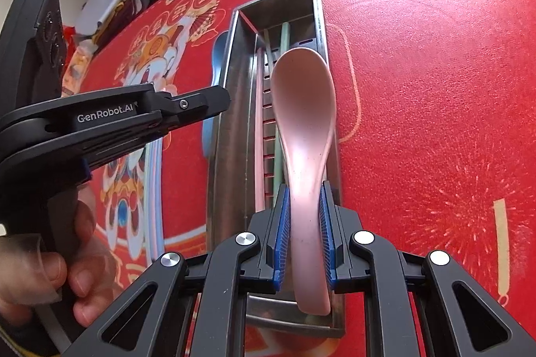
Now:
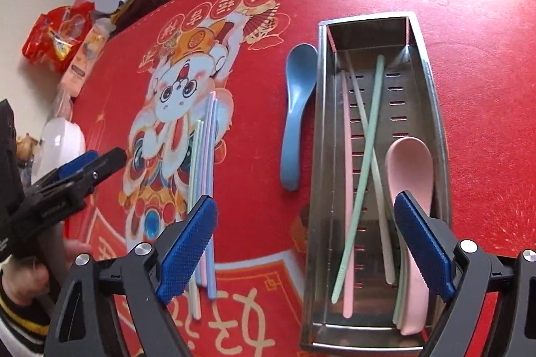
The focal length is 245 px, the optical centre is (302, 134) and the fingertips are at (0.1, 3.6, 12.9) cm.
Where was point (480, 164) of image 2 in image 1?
[401, 115]
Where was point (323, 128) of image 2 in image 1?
[235, 102]
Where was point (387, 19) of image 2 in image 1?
out of view
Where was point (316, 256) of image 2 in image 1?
[222, 218]
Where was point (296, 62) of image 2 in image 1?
[219, 48]
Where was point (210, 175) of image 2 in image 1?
[159, 161]
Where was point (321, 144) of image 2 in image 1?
[233, 116]
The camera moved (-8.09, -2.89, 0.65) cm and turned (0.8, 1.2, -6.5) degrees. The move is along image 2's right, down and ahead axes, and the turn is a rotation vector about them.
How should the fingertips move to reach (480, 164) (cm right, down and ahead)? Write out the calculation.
In image 1: (401, 115)
Lens distortion: too large to triangulate
Estimated depth ~ 16.8 cm
Right of the camera ~ 15.2 cm
Down from the camera ~ 2.5 cm
From the fingertips = (right, down, depth) - fingertips = (15.2, 2.5, 16.8) - (0.1, 3.6, 12.9) = (15.1, -1.1, 3.9) cm
Between the fingers? no
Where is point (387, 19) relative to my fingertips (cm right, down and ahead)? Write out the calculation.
In image 1: out of view, so can't triangulate
Estimated depth ~ 20.7 cm
Right of the camera ~ 8.1 cm
Down from the camera ~ -11.0 cm
From the fingertips = (right, down, depth) - fingertips = (8.1, -11.0, 20.7) - (0.1, 3.6, 12.9) = (8.0, -14.6, 7.8) cm
Between the fingers? no
